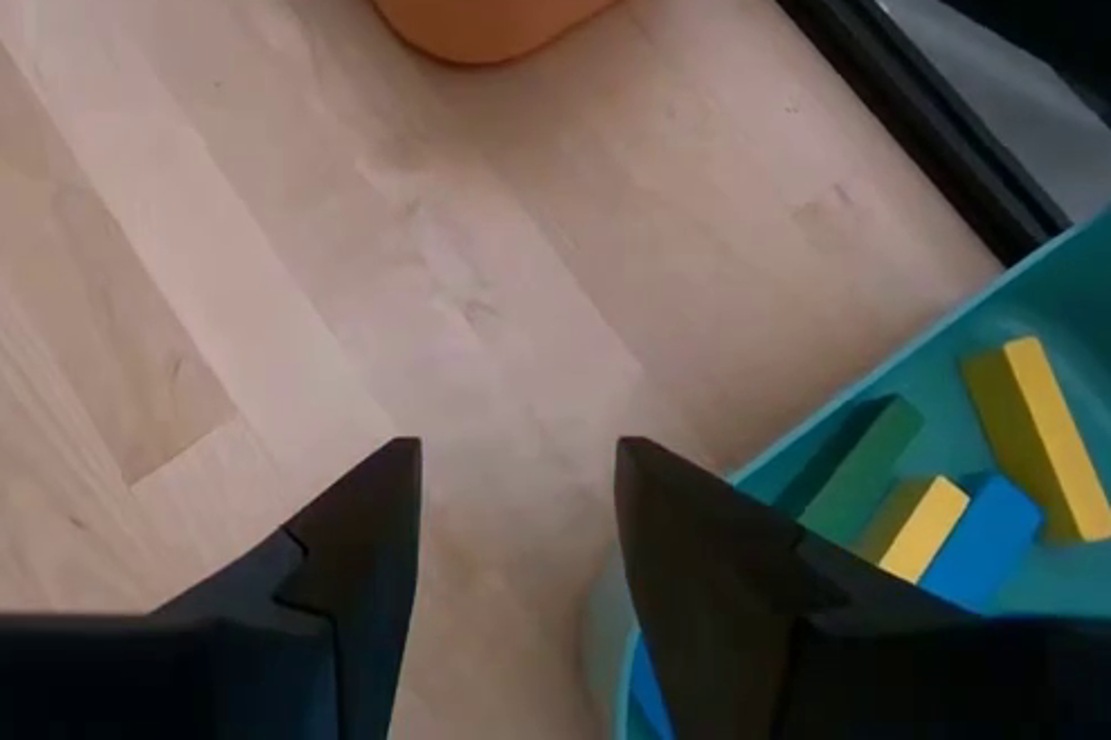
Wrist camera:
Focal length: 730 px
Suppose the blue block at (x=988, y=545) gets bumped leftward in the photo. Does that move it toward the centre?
Yes
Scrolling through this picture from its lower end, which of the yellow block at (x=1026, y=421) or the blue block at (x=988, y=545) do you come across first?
The blue block
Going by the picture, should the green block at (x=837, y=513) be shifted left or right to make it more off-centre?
Right
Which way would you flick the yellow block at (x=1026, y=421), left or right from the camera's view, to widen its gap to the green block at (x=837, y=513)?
Right
